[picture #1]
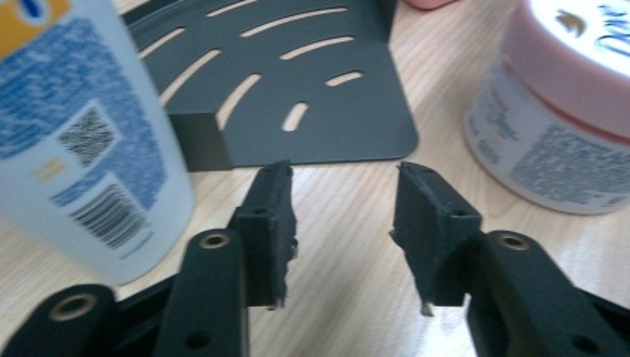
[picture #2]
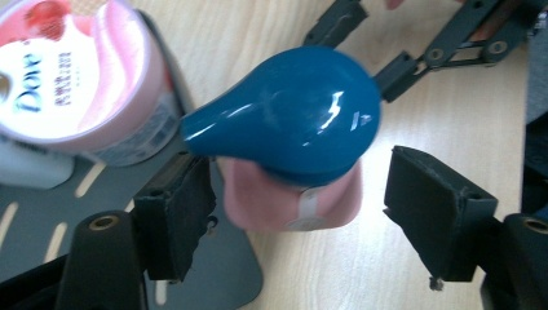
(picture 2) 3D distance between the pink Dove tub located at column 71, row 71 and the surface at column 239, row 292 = 6.6 inches
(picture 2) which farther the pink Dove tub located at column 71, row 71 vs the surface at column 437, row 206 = the pink Dove tub located at column 71, row 71
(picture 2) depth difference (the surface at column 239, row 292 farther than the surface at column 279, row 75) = 4.6 inches
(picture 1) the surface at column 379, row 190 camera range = 6.3 inches
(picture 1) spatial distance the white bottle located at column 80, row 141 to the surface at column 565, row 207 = 7.5 inches
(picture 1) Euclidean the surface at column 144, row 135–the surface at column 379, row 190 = 4.1 inches
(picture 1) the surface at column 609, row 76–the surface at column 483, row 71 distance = 4.6 inches
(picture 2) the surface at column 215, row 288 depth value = 7.5 inches
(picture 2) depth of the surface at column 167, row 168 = 3.4 inches
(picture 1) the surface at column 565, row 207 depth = 5.8 inches
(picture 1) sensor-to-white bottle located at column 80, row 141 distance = 3.3 inches
